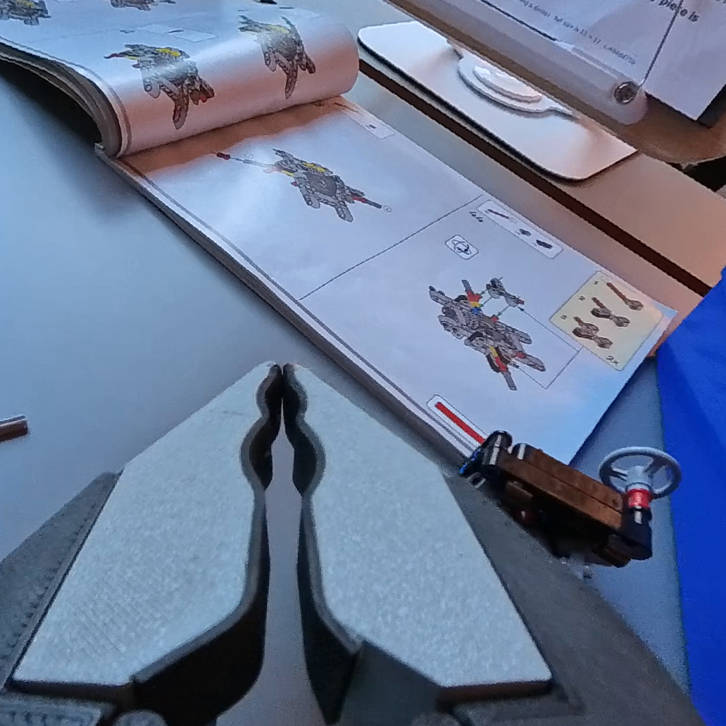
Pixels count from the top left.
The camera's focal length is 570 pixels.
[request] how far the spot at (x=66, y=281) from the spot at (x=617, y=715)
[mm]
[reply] The straight-line distance between the spot at (x=66, y=281) and the spot at (x=617, y=715) is 235 millimetres.
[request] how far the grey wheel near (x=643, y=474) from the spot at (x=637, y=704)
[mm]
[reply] The straight-line distance between the grey wheel near (x=643, y=474) and the spot at (x=637, y=704) is 147 millimetres.
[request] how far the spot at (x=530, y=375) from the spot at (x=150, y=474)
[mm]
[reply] The straight-line distance between the spot at (x=530, y=375) and the spot at (x=150, y=474) is 224 millimetres.
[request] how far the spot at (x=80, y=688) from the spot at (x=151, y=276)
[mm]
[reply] The straight-line distance between the spot at (x=80, y=688) and the spot at (x=151, y=276) is 213 millimetres.
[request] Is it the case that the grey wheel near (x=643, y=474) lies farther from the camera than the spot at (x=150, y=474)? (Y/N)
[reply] Y.
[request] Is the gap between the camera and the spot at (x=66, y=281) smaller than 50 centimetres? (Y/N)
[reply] Y.
